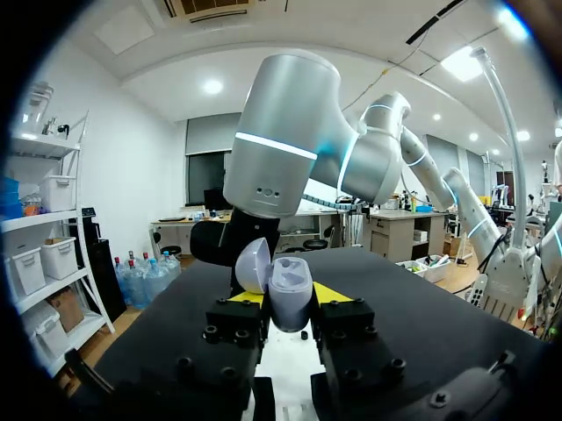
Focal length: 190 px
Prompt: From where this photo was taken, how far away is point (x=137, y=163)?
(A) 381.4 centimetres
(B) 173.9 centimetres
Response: B

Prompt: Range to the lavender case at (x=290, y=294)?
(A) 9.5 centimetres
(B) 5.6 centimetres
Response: A

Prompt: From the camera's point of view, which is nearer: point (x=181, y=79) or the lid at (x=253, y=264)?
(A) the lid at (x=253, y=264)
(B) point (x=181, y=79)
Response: A

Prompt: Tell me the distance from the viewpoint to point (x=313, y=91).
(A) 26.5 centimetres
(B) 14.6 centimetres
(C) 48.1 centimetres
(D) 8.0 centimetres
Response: B

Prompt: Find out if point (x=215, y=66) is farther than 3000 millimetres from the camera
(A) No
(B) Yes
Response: A

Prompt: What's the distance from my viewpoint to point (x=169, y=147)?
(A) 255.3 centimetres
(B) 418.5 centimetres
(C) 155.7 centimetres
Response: A

